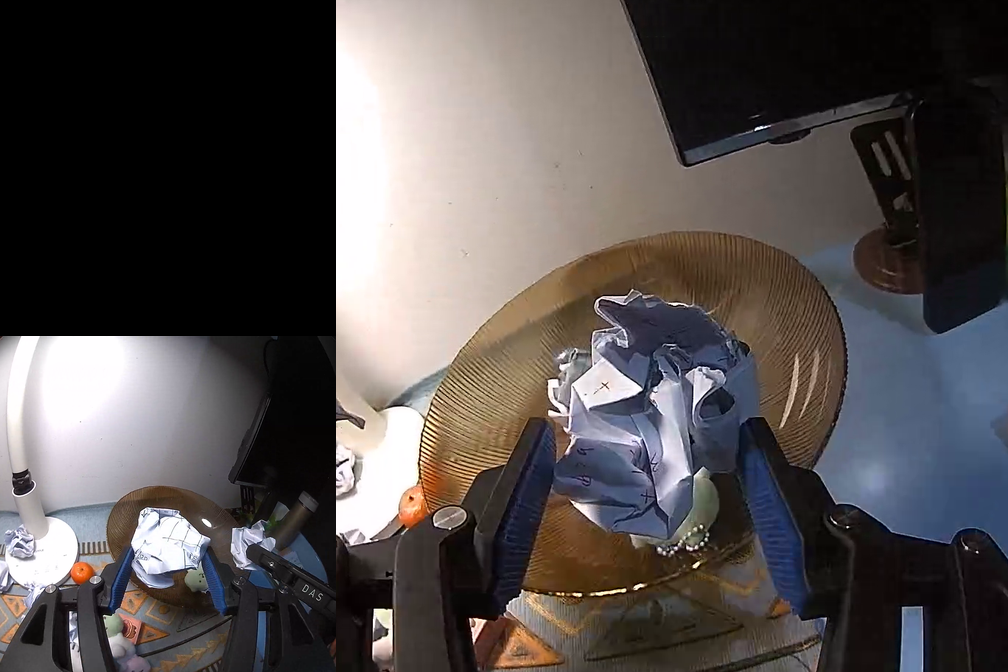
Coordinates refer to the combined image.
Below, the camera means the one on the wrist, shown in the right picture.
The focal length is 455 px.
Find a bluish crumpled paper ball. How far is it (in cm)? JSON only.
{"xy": [652, 425], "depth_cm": 10.5}
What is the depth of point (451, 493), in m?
0.243
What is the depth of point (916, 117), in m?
0.205
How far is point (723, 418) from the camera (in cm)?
10.4
